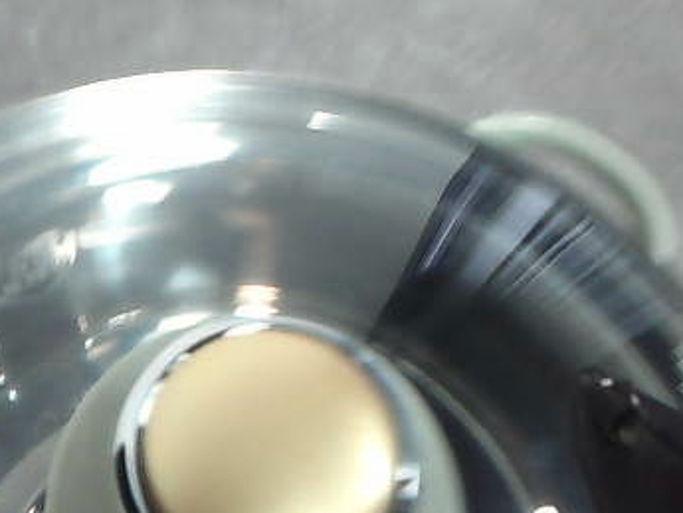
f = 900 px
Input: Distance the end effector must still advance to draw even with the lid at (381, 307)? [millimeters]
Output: around 121 millimeters
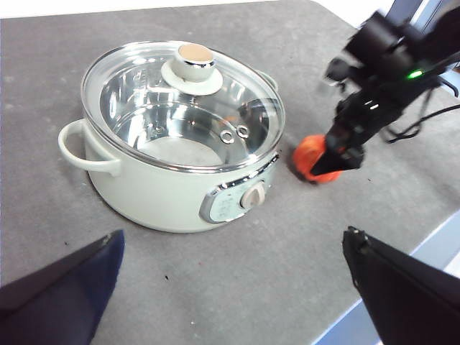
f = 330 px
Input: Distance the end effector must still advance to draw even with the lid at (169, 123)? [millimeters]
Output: around 389 millimeters
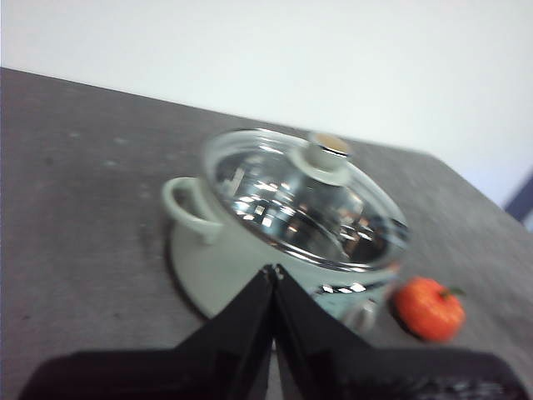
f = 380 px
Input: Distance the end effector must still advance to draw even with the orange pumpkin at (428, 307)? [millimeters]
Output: around 277 millimeters
